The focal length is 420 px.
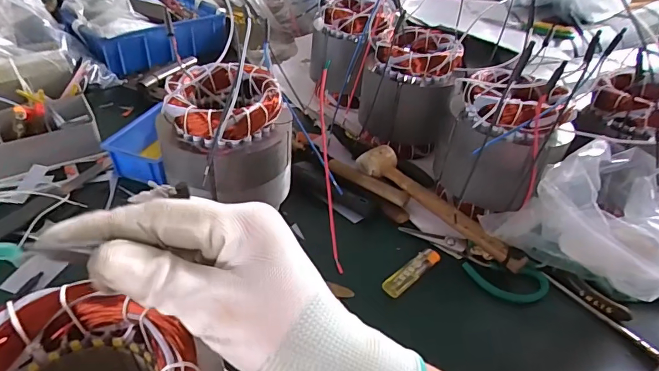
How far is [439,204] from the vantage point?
58.0cm

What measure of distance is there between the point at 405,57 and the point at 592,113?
0.286 meters

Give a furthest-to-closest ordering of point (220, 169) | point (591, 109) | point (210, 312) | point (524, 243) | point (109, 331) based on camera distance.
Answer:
1. point (591, 109)
2. point (524, 243)
3. point (220, 169)
4. point (109, 331)
5. point (210, 312)

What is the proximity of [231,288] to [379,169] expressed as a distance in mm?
464

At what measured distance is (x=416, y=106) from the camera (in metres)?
0.674

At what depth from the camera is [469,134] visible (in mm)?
546

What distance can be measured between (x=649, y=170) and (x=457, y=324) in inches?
12.20

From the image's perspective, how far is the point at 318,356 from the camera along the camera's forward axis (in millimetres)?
187

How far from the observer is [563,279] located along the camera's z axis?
526 millimetres

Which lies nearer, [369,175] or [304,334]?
[304,334]

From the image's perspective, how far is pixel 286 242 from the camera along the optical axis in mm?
202

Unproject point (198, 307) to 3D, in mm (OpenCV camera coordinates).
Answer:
(-56, 52, 183)

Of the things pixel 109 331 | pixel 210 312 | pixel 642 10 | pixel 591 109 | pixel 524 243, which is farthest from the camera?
pixel 642 10

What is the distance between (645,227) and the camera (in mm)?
491

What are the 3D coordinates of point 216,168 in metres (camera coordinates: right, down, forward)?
(-0.127, -0.019, 0.478)

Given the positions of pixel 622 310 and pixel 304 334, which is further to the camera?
pixel 622 310

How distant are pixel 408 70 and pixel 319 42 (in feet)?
0.766

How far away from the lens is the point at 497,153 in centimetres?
54.5

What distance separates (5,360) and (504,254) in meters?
0.481

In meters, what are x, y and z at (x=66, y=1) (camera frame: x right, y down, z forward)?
(-0.540, -0.378, 0.873)

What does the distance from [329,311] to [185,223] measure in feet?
0.254

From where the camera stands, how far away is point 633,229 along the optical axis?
0.486 metres

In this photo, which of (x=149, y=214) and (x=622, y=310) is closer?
(x=149, y=214)
